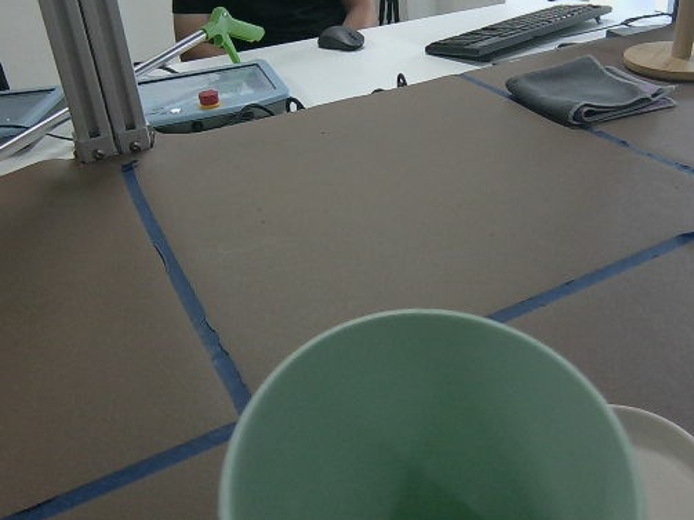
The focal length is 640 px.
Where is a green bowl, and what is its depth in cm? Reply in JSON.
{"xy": [324, 446], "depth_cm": 17.2}
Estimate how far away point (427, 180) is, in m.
0.531
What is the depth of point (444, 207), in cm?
48.9
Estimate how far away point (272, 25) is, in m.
1.650
